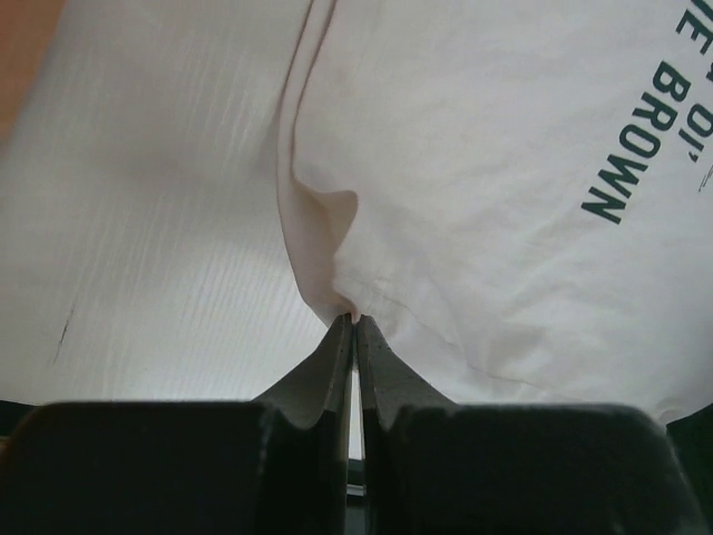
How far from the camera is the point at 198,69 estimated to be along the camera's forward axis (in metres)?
0.18

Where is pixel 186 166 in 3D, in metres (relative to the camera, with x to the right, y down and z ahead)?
(-0.074, -0.052, 0.198)

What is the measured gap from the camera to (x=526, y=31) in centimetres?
21.3

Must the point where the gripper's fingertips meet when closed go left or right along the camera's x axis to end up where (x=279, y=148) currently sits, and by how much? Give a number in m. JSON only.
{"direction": "left", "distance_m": 0.032}

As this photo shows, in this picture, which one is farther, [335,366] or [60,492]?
[335,366]

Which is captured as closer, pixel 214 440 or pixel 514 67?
pixel 214 440

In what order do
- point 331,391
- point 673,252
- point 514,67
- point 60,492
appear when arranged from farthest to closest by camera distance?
1. point 673,252
2. point 514,67
3. point 331,391
4. point 60,492

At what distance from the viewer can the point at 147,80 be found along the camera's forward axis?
182 mm

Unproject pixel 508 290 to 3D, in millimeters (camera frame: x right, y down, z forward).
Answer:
(99, 7, 267)

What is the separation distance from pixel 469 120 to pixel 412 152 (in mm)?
35

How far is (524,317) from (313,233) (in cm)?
15.3

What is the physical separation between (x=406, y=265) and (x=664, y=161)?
17.7cm

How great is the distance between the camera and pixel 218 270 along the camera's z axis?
219 millimetres

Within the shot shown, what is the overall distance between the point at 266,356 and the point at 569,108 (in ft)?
0.71

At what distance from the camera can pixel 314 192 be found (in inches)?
8.41

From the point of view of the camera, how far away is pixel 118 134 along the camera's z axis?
0.19 m

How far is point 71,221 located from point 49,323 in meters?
0.05

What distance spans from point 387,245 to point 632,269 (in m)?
0.18

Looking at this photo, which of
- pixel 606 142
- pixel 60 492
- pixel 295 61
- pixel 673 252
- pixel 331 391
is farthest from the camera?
pixel 673 252

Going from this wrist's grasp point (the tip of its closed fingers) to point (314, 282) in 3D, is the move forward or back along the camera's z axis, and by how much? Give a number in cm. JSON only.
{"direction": "forward", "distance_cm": 6.6}

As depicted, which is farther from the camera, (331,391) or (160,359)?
(160,359)

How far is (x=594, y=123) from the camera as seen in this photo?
0.24m

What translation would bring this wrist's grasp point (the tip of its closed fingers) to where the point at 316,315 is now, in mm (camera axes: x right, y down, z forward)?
(-17, 3, 93)

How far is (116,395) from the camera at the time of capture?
0.23 m

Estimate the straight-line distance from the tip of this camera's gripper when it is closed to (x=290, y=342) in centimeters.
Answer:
10.1

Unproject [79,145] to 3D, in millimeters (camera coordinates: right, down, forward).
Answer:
(-115, -57, 184)

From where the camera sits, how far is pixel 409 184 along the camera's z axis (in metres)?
0.23
